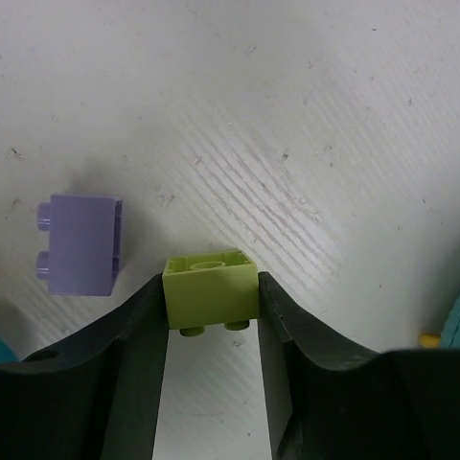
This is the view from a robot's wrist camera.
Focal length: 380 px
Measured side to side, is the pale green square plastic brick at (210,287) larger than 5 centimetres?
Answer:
no
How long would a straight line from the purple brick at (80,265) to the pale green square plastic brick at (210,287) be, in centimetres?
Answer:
4.2 centimetres
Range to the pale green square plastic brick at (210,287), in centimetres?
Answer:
12.6 centimetres
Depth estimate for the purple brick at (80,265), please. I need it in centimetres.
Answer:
11.8 centimetres
